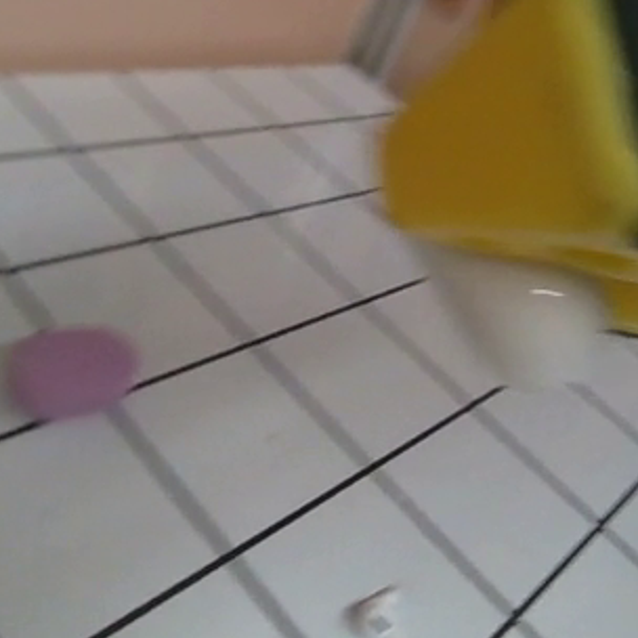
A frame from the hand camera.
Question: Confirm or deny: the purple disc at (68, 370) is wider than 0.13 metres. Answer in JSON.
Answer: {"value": false}

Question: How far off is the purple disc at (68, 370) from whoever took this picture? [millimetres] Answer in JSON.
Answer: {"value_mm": 379}

